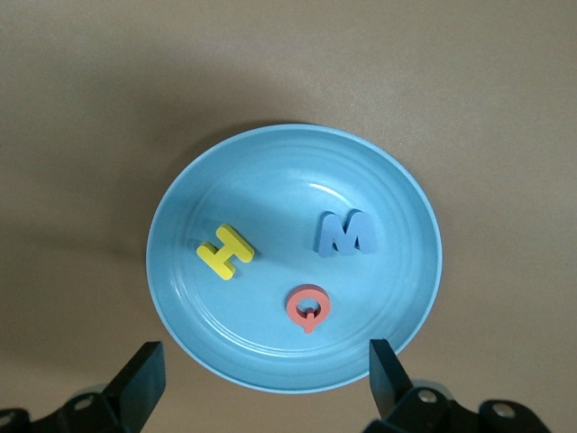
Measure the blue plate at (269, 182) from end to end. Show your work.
Actual size ≈ 19.4 cm
Edge pixels: (147, 258), (441, 258)
Apparent size = 441 − 147 = 294 px
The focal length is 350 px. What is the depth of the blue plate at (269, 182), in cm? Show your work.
Depth = focal length × actual size / apparent size = 350 × 19.4 / 294 = 23.1 cm
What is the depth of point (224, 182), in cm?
23.0
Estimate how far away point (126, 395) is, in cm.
11.5
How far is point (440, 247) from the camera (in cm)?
22.7
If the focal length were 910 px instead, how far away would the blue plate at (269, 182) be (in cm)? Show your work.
Depth = focal length × actual size / apparent size = 910 × 19.4 / 294 = 60.0 cm
